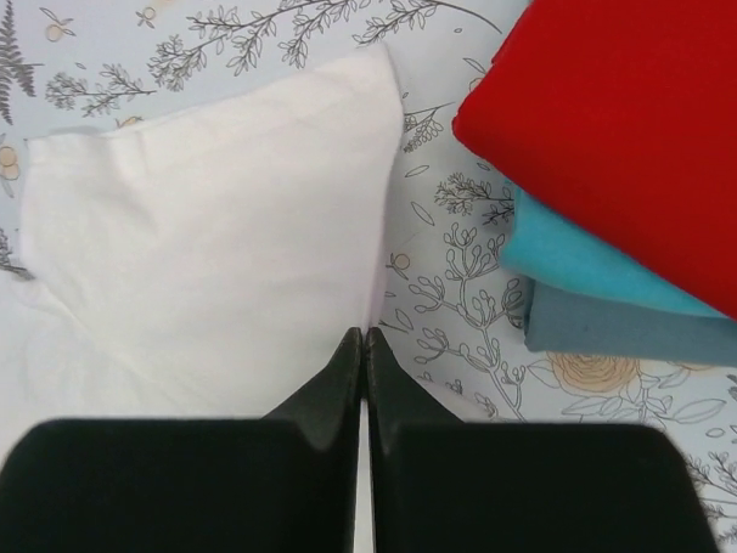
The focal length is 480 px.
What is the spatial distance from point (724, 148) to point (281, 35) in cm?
17.6

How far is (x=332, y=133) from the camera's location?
8.25 inches

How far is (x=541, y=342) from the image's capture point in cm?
18.3

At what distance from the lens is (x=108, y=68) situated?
0.751 ft

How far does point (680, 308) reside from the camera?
15.3 cm

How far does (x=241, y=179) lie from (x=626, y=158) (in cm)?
15.5

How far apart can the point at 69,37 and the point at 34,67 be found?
0.024 meters

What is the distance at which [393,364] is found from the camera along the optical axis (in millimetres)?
112

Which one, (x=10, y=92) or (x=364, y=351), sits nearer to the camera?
(x=364, y=351)

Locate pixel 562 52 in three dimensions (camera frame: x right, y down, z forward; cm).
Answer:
(5.6, -6.4, 13.6)

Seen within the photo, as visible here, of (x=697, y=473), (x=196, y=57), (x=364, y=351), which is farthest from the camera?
(x=196, y=57)

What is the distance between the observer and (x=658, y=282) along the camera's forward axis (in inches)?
5.89

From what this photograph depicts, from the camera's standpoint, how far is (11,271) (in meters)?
0.248

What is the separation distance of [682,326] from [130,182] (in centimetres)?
24.1

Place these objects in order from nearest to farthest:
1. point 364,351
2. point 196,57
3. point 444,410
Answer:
point 444,410 → point 364,351 → point 196,57

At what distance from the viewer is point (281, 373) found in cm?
22.4

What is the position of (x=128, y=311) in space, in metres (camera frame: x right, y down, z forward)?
(-0.119, 0.017, 0.235)

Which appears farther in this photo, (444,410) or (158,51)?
(158,51)

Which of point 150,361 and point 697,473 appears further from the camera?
point 150,361

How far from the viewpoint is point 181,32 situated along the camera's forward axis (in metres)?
0.221

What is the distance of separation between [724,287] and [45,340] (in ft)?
0.973

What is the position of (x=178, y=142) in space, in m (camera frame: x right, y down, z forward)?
(-0.089, -0.063, 0.222)
